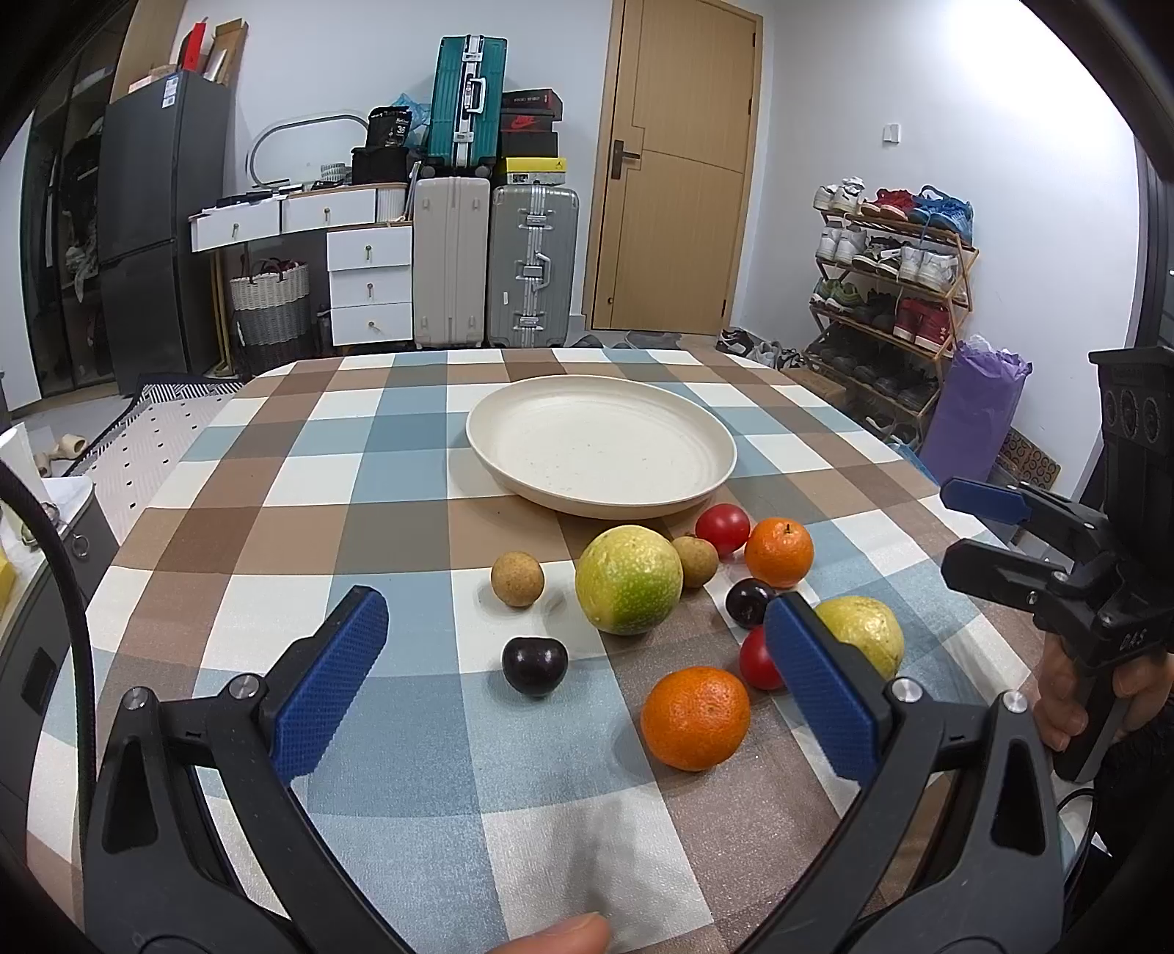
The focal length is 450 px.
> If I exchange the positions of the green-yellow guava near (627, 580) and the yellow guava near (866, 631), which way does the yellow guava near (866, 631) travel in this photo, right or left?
Left
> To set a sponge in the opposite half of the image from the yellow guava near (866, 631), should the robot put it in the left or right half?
Left
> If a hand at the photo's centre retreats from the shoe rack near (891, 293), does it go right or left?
Left
